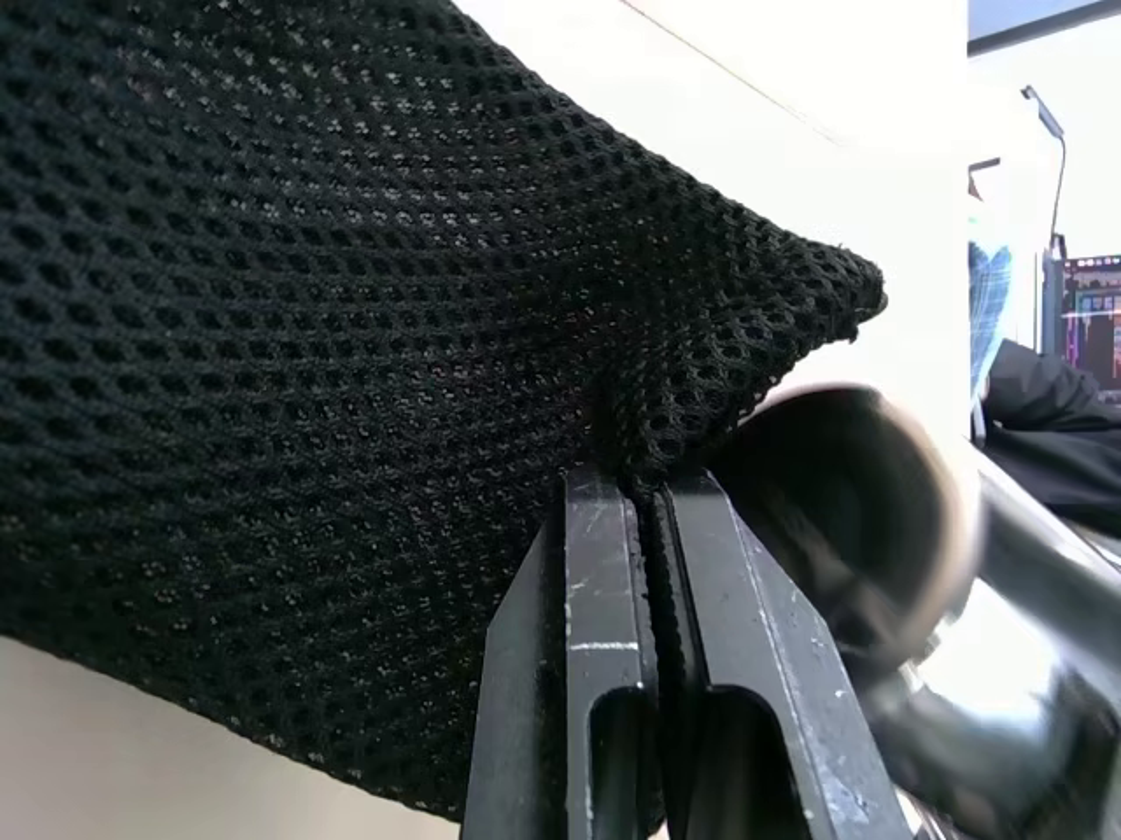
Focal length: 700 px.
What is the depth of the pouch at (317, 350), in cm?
9.3
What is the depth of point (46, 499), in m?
0.067
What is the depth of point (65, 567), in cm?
6.8
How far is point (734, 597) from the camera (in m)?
0.064
